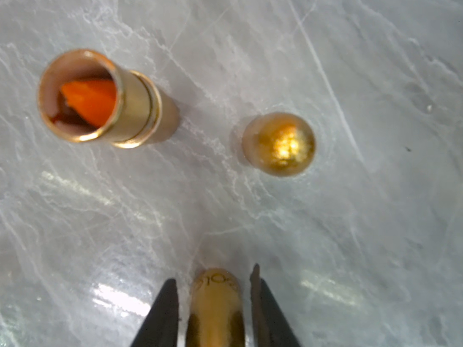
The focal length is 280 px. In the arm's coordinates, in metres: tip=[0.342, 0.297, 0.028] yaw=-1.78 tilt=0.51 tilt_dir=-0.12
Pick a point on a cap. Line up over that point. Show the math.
Cap: at (216, 332)
Where the gripper would land: (217, 294)
Offset right in the image ≈ 0.001 m
Offset up in the image ≈ -0.002 m
Image right, in the arm's axes = (cos(yaw), sin(yaw)) = (cos(-1.78), sin(-1.78)) = (-0.208, -0.978)
Image up, in the arm's axes = (-sin(yaw), cos(yaw)) = (0.978, -0.208)
Move = offset right · image right + offset up · image up = 0.001 · (-0.208, -0.978) + (-0.002) · (0.978, -0.208) = (-0.002, -0.001) m
Target = tip + move = (0.342, 0.297) + (-0.002, -0.001) = (0.340, 0.296) m
Distance to move = √((-0.002)² + (-0.001)²) = 0.002 m
Lined up before moving (within 0.02 m)? 0.002 < 0.02, so yes
